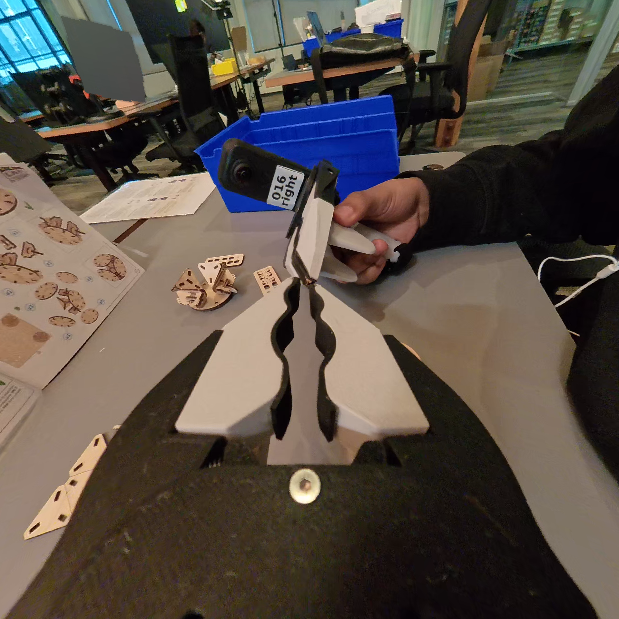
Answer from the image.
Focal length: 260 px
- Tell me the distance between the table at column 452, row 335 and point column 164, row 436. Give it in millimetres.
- 229 mm
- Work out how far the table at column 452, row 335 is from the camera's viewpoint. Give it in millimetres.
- 226 mm
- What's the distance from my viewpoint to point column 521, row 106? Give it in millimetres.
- 2875 mm
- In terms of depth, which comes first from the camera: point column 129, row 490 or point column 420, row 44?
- point column 129, row 490
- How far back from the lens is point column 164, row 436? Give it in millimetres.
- 62 mm
